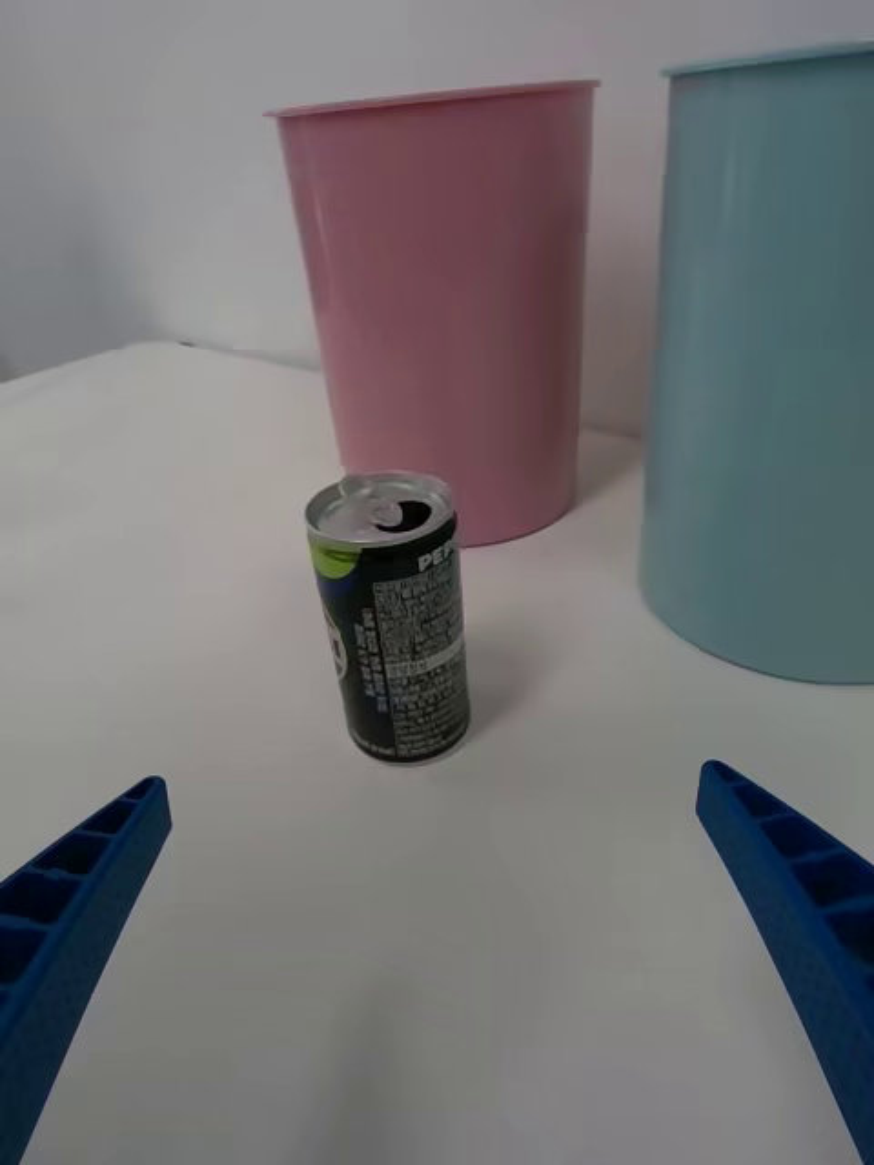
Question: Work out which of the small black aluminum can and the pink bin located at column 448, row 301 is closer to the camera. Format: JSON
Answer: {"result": "small black aluminum can"}

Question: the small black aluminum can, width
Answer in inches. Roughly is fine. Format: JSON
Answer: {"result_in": 2}

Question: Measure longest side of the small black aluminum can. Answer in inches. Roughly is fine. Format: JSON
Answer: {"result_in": 4}

